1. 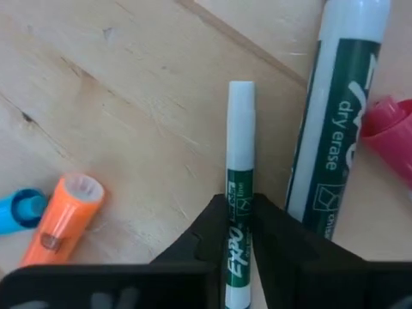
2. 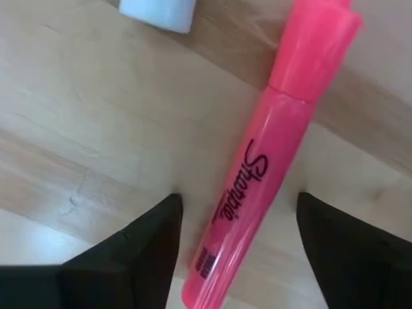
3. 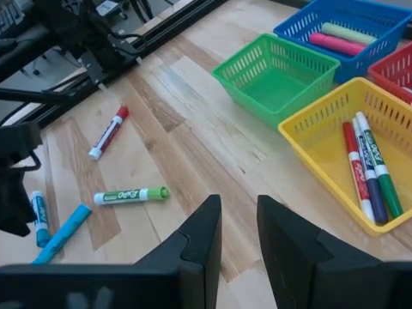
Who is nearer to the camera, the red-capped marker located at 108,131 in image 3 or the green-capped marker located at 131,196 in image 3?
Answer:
The green-capped marker sits closer.
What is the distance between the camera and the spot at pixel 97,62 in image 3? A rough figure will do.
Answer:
Somewhere near 652mm.
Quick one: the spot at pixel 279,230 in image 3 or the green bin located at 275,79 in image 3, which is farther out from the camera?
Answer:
Probably the green bin located at 275,79 in image 3.
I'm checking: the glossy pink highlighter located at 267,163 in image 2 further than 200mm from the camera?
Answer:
no
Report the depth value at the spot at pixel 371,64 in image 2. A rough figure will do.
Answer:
Around 81mm.
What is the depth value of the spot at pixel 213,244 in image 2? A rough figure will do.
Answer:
About 98mm.
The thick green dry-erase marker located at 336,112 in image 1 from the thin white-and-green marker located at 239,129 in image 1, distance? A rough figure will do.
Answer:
Straight line: 30mm.
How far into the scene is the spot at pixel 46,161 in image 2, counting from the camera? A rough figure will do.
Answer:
Depth: 100mm.
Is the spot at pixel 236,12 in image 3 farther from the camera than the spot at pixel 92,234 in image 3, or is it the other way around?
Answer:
The spot at pixel 236,12 in image 3 is farther.
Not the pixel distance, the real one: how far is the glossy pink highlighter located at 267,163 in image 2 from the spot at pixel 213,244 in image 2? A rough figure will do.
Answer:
Somewhere around 36mm.
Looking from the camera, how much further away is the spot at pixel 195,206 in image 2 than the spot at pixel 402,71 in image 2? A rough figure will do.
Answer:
Roughly 25mm farther from the camera.
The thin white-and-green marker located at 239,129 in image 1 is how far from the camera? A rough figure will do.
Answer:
91mm.
